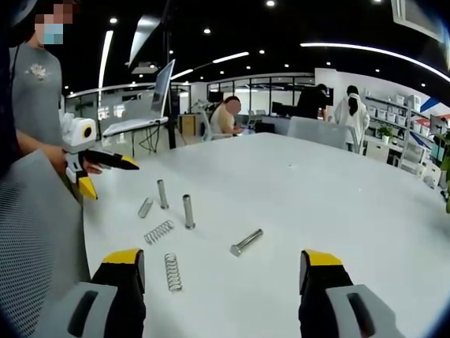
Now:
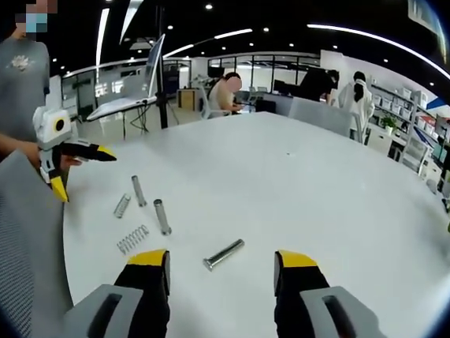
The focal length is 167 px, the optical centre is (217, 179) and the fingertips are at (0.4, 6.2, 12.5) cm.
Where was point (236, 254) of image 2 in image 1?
[257, 241]
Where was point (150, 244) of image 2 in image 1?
[174, 236]
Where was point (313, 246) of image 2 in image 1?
[326, 239]
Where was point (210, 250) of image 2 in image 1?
[234, 239]
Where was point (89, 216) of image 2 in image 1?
[111, 217]
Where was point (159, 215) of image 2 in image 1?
[186, 209]
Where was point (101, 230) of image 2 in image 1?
[125, 227]
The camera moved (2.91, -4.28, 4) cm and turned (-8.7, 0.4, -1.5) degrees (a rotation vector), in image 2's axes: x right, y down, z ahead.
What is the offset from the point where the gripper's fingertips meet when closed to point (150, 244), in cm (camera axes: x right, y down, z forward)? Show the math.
In image 1: (174, 236)
Lens distortion: too large to triangulate
Depth by eye ~ 20.8 cm
Right of the camera ~ -9.4 cm
Down from the camera ~ 9.2 cm
From the fingertips = (right, down, depth) - fingertips = (-9.4, 9.2, 20.8) - (0.4, 6.2, 12.5) = (-9.8, 3.0, 8.3) cm
If I closed now, would that point be between the fingertips? no
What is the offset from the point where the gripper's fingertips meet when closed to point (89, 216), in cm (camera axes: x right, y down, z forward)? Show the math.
In image 1: (111, 217)
Lens distortion: too large to triangulate
Depth by eye ~ 23.9 cm
Right of the camera ~ -23.9 cm
Down from the camera ~ 7.1 cm
From the fingertips = (right, down, depth) - fingertips = (-23.9, 7.1, 23.9) - (0.4, 6.2, 12.5) = (-24.3, 0.9, 11.4) cm
If I closed now, would that point be between the fingertips? no
